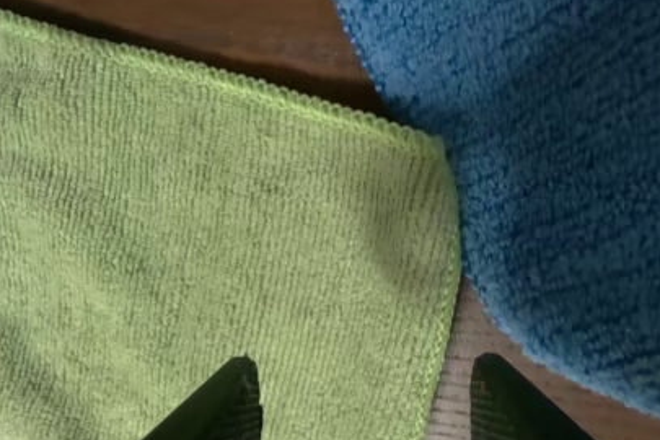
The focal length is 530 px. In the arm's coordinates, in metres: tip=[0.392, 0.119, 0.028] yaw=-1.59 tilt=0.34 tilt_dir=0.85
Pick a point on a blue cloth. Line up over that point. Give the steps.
Blue cloth: pixel (633, 56)
Going straight down, the gripper lands at: (400, 311)
Error right in the picture ~ 0.044 m
Error up in the picture ~ 0.060 m
Picture right, in the arm's axes = (cos(yaw), sin(yaw)) = (cos(-1.59), sin(-1.59)) = (-0.019, -1.000)
Picture up, in the arm's axes = (-sin(yaw), cos(yaw)) = (1.000, -0.019)
Move = error right * picture right + error up * picture up = 0.044 * (-0.019, -1.000) + 0.060 * (1.000, -0.019) = (0.059, -0.045) m
Goal = tip + move = (0.392, 0.119) + (0.059, -0.045) = (0.451, 0.074) m
Distance to move = sqrt(0.059**2 + (-0.045)**2) = 0.074 m
Lined up before the move (within 0.02 m)? 0.074 >= 0.02, so no
